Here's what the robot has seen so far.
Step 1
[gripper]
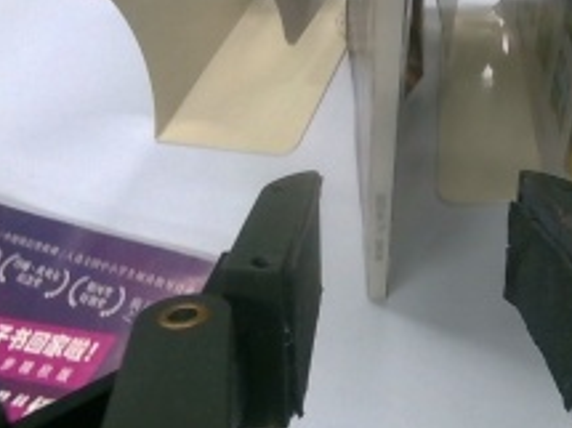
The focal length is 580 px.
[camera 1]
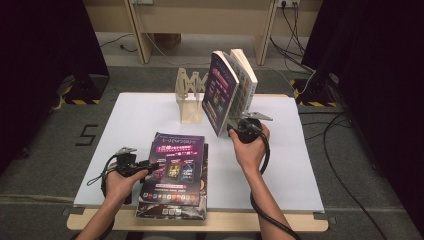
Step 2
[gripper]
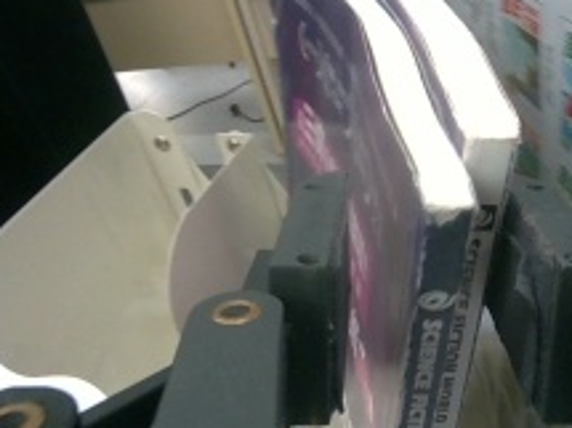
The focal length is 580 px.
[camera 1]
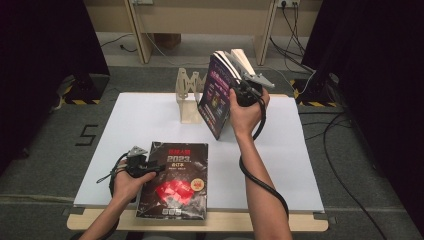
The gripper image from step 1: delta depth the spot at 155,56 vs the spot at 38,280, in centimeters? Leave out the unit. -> 4.2
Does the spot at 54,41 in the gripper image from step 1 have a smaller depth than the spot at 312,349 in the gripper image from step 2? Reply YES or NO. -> NO
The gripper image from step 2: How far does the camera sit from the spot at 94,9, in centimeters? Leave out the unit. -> 171.3
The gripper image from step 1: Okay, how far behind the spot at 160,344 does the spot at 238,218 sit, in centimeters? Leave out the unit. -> 21.1
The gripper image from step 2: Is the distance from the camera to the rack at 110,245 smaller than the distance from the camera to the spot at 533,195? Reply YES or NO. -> NO
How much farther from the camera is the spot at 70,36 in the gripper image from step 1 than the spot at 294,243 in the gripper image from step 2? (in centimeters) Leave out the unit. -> 34.7
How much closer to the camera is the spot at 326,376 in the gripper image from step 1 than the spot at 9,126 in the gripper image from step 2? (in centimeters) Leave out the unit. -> 128.1
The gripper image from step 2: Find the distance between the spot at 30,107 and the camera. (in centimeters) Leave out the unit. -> 145.5
